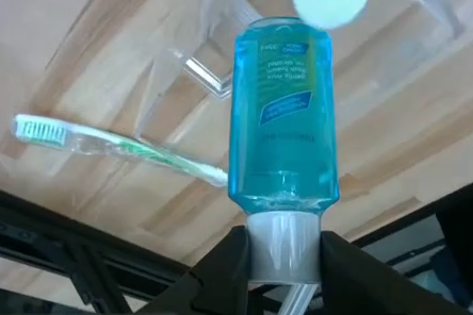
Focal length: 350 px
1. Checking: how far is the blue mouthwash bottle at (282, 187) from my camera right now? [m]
0.100 m
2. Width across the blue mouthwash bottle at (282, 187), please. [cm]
3.3 cm
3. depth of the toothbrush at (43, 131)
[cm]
22.7 cm
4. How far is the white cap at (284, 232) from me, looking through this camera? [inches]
3.9 in
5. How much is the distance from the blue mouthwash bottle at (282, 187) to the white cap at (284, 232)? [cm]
1.3 cm
